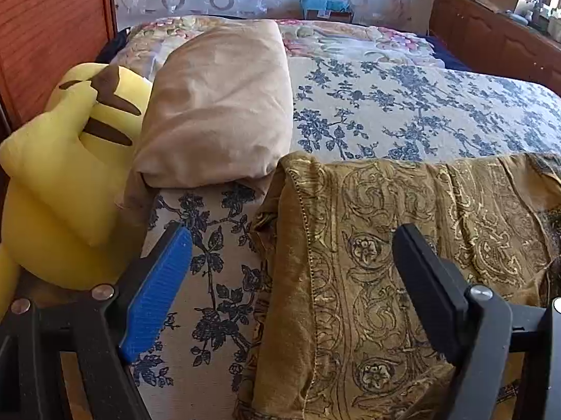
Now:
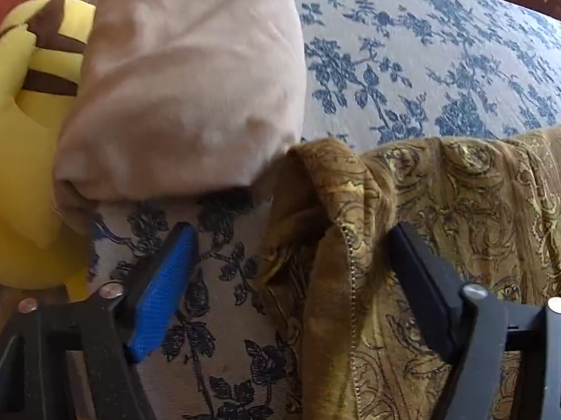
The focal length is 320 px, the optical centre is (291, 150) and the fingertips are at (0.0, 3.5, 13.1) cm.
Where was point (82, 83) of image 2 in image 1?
[151, 123]
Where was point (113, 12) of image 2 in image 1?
[170, 83]
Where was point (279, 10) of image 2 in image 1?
[279, 89]
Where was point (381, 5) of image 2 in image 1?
[358, 85]
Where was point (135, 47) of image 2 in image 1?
[189, 105]
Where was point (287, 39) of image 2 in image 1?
[281, 106]
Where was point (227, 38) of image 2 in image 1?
[246, 103]
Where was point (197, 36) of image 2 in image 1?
[228, 101]
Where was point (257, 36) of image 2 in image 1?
[263, 103]
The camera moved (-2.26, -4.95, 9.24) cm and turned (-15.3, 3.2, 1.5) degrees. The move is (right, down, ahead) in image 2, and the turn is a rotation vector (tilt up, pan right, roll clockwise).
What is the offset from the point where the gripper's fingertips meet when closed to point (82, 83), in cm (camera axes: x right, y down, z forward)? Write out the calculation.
Match in image 1: (151, 123)
Lens distortion: too large to triangulate
Depth by eye ≈ 13.7 cm
Right of the camera ≈ -10.8 cm
Down from the camera ≈ -3.5 cm
From the fingertips = (right, down, depth) - fingertips = (-10.8, -3.5, 13.7) - (0.0, 3.5, 13.1) = (-10.8, -7.0, 0.6) cm
Is that point where the fingertips would close? no
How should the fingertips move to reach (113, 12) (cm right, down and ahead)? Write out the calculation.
Match in image 1: (170, 83)
Lens distortion: too large to triangulate
Depth by eye ≈ 16.7 cm
Right of the camera ≈ -11.3 cm
Down from the camera ≈ -8.8 cm
From the fingertips = (right, down, depth) - fingertips = (-11.3, -8.8, 16.7) - (0.0, 3.5, 13.1) = (-11.3, -12.3, 3.6) cm
Is that point where the fingertips would close? no
